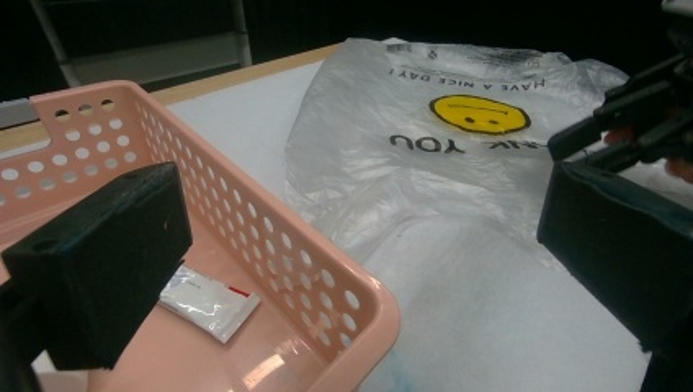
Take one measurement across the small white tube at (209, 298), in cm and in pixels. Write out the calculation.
Real size ~ 2.6 cm
Endpoints: (194, 323), (219, 283)
Apparent size = sqrt((219 - 194)**2 + (323 - 283)**2) = 47 px
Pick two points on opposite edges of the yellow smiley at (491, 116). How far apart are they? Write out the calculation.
Real size ~ 11.9 cm
Endpoints: (430, 106), (530, 123)
Apparent size = sqrt((530 - 430)**2 + (123 - 106)**2) = 101 px
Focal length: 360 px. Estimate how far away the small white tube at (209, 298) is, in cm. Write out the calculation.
Distance = focal length * real size / apparent size = 360 * 2.6 / 47 = 19.9 cm
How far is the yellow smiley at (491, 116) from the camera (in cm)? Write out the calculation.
Distance = focal length * real size / apparent size = 360 * 11.9 / 101 = 42.4 cm
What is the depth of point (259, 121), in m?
0.405
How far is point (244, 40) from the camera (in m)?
1.689
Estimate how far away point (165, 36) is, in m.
1.513
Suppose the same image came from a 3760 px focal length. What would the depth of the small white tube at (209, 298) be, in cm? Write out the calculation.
Distance = focal length * real size / apparent size = 3760 * 2.6 / 47 = 208.0 cm
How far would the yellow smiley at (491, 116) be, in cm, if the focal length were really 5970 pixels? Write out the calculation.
Distance = focal length * real size / apparent size = 5970 * 11.9 / 101 = 703.4 cm
